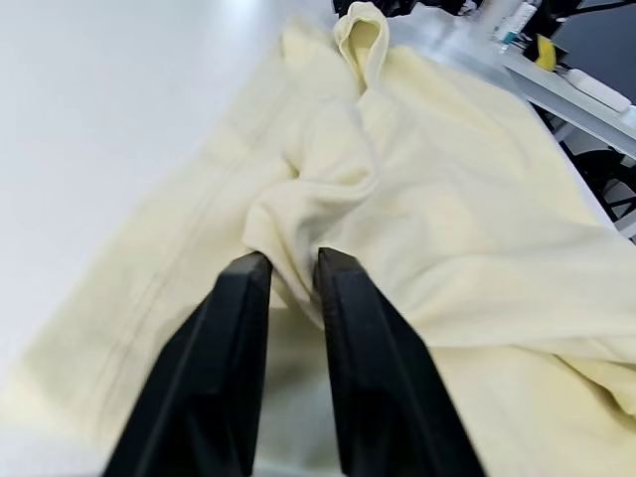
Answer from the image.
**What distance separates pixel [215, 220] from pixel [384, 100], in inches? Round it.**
About 6 in.

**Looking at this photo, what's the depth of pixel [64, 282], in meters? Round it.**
About 0.09 m.

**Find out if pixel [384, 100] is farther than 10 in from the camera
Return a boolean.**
False

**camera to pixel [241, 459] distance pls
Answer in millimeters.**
About 64 mm.

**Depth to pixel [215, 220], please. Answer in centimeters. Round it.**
About 10 cm.

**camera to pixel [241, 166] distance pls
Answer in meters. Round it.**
About 0.13 m.

